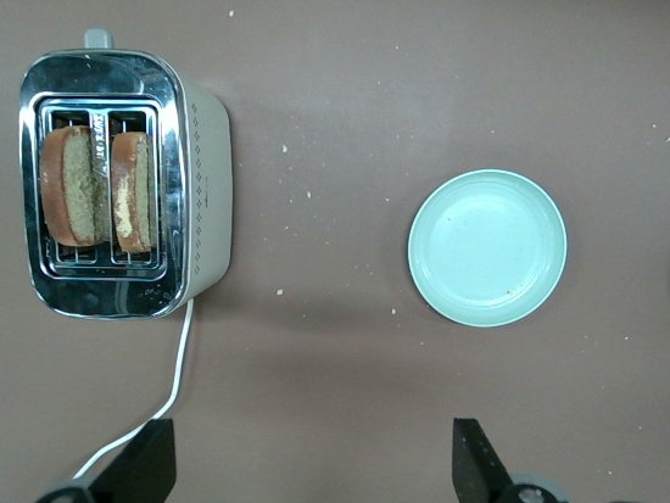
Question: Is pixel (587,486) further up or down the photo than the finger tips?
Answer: Down

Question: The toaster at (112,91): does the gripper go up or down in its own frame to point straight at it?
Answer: Up

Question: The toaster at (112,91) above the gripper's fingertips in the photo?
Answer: Yes

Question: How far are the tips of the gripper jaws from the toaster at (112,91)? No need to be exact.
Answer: Approx. 0.38 m

